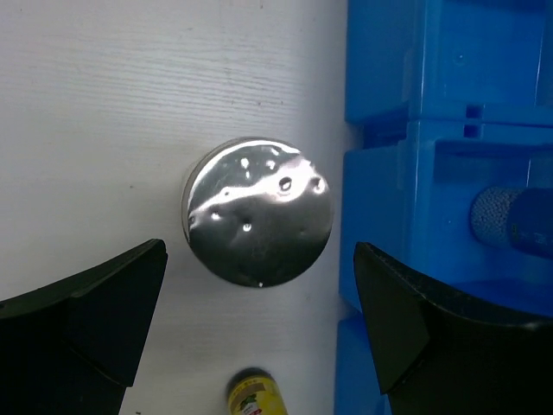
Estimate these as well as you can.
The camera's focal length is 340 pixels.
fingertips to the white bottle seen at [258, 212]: 0.03 m
